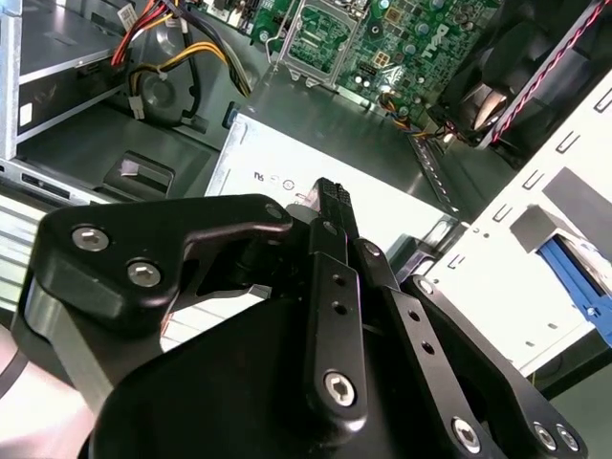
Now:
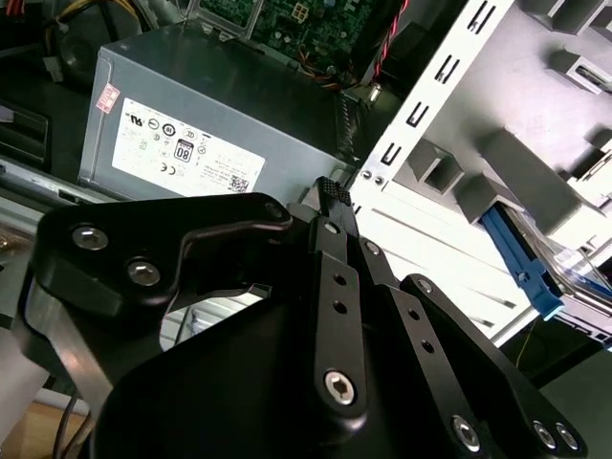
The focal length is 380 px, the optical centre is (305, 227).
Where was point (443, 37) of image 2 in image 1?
[567, 115]
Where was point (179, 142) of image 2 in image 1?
[296, 195]
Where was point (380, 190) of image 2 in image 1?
[486, 243]
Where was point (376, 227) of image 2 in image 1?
hidden
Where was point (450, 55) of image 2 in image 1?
[572, 131]
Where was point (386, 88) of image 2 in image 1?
[495, 151]
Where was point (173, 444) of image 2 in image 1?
on the gripper
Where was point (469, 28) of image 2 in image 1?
[595, 108]
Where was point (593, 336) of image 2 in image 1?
out of view
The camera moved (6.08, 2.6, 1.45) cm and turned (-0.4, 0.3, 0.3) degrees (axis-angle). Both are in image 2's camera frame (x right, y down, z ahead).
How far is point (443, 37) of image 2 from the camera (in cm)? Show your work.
Same point in image 1: (567, 115)
Lens distortion: small
Without the rotation = (567, 115) rotated by (0.4, -0.3, -0.3) degrees = (564, 111)
Disparity in x = 564 - 443 = 121 px
Pixels from centre = 564 - 305 = 259 px
Depth = (focal length * move right - pixels from centre * move ahead) / disparity = (380 * 6.08 - 259 * 1.45) / 121 = (2310.4 - 375.55) / 121 = 1934.85 / 121 = 16.0 cm
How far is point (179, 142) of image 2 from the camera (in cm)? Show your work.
Same point in image 1: (296, 195)
Lens distortion: small
Without the rotation = (296, 195) rotated by (0.4, -0.3, -0.3) degrees = (294, 192)
Disparity in x = 294 - 179 = 115 px
Pixels from centre = 294 - 305 = -11 px
Depth = (focal length * move right - pixels from centre * move ahead) / disparity = (380 * 6.08 - (-11) * 1.45) / 115 = (2310.4 - (-15.95)) / 115 = 2326.35 / 115 = 20.2 cm
